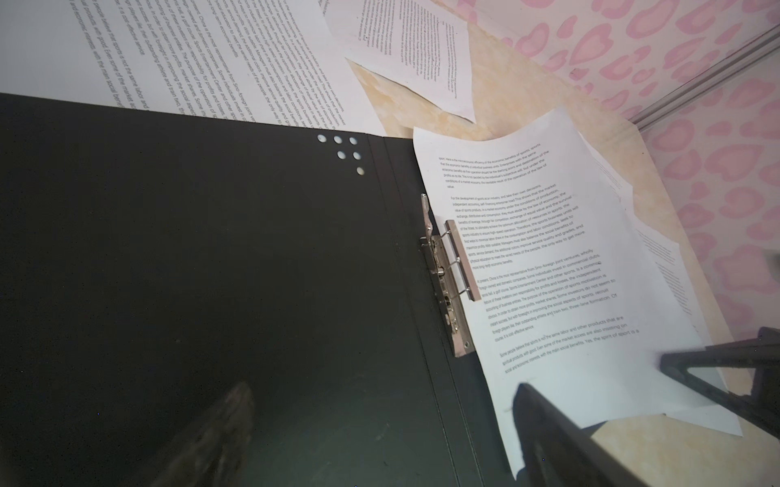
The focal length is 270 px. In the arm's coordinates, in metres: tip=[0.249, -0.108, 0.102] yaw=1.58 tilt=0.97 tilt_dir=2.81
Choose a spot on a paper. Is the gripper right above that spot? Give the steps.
Paper: at (239, 59)
Spot straight below the gripper: (312, 390)
Error right in the picture ≈ -0.083 m
Error up in the picture ≈ 0.235 m
Picture right, in the arm's axes = (cos(yaw), sin(yaw)) = (cos(1.58), sin(1.58)) = (-0.009, 1.000)
Picture up, in the arm's axes = (-sin(yaw), cos(yaw)) = (-1.000, -0.009)
Move = error right × picture right + error up × picture up = -0.083 × (-0.009, 1.000) + 0.235 × (-1.000, -0.009) = (-0.234, -0.085) m
Target = tip + move = (0.249, -0.108) + (-0.234, -0.085) = (0.015, -0.193) m
Length of the move = √((-0.234)² + (-0.085)²) = 0.249 m
Lined up (within 0.02 m)? 0.249 ≥ 0.02, so no
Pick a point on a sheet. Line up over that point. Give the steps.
Sheet: at (575, 320)
Spot straight below the gripper: (312, 390)
Error right in the picture ≈ 0.239 m
Error up in the picture ≈ 0.051 m
Picture right, in the arm's axes = (cos(yaw), sin(yaw)) = (cos(1.58), sin(1.58)) = (-0.009, 1.000)
Picture up, in the arm's axes = (-sin(yaw), cos(yaw)) = (-1.000, -0.009)
Move = error right × picture right + error up × picture up = 0.239 × (-0.009, 1.000) + 0.051 × (-1.000, -0.009) = (-0.053, 0.239) m
Target = tip + move = (0.249, -0.108) + (-0.053, 0.239) = (0.196, 0.131) m
Length of the move = √((-0.053)² + 0.239²) = 0.245 m
Lined up already (within 0.02 m)? 0.245 ≥ 0.02, so no
